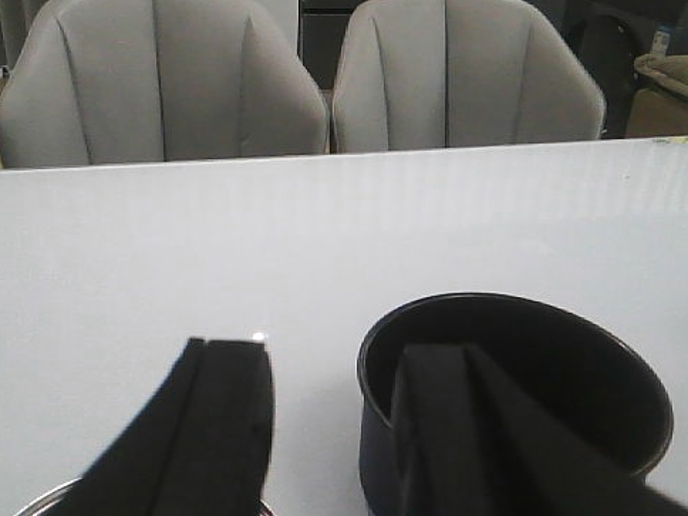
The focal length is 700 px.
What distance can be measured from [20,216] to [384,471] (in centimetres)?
51.7

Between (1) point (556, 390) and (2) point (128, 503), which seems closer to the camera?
(2) point (128, 503)

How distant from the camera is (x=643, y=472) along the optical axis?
336 mm

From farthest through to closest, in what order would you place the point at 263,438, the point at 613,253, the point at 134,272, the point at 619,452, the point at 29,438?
1. the point at 613,253
2. the point at 134,272
3. the point at 29,438
4. the point at 619,452
5. the point at 263,438

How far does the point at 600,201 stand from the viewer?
83.2cm

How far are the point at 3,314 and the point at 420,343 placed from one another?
0.346 metres

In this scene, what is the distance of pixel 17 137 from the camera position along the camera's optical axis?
37.29 inches

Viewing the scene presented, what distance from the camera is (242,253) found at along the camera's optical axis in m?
0.679

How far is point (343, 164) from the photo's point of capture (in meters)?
0.894

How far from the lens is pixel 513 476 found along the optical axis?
0.270ft

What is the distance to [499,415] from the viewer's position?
9.0 cm

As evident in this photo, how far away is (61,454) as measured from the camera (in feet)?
1.468

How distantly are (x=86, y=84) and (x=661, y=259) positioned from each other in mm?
820

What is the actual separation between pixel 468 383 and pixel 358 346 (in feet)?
1.504

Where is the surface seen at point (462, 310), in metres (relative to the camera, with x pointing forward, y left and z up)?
(0.469, -0.079, -0.035)

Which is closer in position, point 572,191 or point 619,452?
point 619,452

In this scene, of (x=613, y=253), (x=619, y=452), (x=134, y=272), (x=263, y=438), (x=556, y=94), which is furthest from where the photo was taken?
(x=556, y=94)

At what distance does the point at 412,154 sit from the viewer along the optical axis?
36.86 inches

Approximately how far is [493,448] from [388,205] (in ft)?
2.323

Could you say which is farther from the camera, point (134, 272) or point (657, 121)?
point (657, 121)

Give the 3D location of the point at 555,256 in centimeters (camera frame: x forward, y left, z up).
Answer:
(70.6, -21.2, 0.2)

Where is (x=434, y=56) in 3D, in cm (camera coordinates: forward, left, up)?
(120.7, -15.8, 35.3)

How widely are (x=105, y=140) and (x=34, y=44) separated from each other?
0.545 ft
